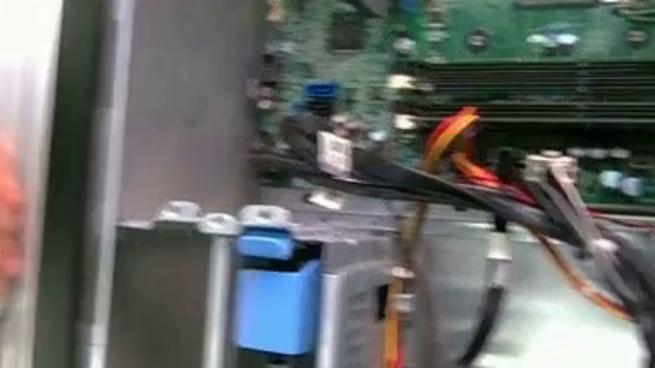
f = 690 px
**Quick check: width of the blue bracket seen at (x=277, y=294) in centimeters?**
I'd put it at 2.8 centimetres.

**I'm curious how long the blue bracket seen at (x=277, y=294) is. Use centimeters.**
I make the blue bracket seen at (x=277, y=294) about 4.1 centimetres.

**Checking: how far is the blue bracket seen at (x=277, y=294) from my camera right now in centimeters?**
Depth: 22.5 centimetres.

